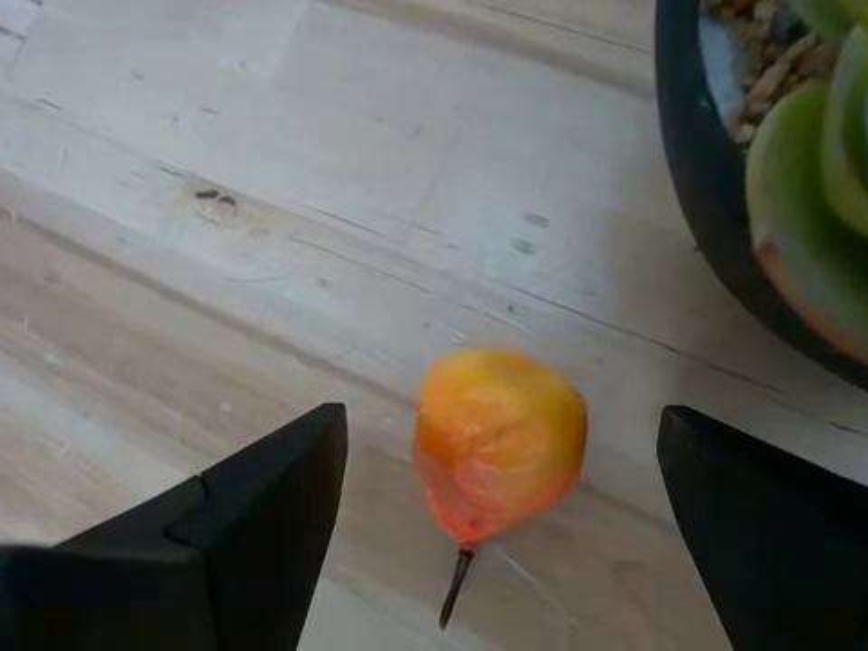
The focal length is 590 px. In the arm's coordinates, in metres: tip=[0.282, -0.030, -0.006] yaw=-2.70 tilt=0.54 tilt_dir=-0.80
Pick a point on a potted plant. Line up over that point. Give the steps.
Potted plant: at (856, 199)
Where the gripper would land: (508, 428)
Error right in the image: about 0.036 m
Error up in the image: about 0.020 m
Image right, in the arm's axes = (cos(yaw), sin(yaw)) = (cos(-2.70), sin(-2.70)) = (-0.904, -0.427)
Image up, in the arm's axes = (-sin(yaw), cos(yaw)) = (0.427, -0.904)
Move = error right * image right + error up * image up = 0.036 * (-0.904, -0.427) + 0.020 * (0.427, -0.904) = (-0.024, -0.033) m
New position = tip + move = (0.282, -0.030) + (-0.024, -0.033) = (0.258, -0.063) m
Distance to move = sqrt((-0.024)^2 + (-0.033)^2) = 0.041 m
Lined up already (within 0.02 m)? 0.041 >= 0.02, so no
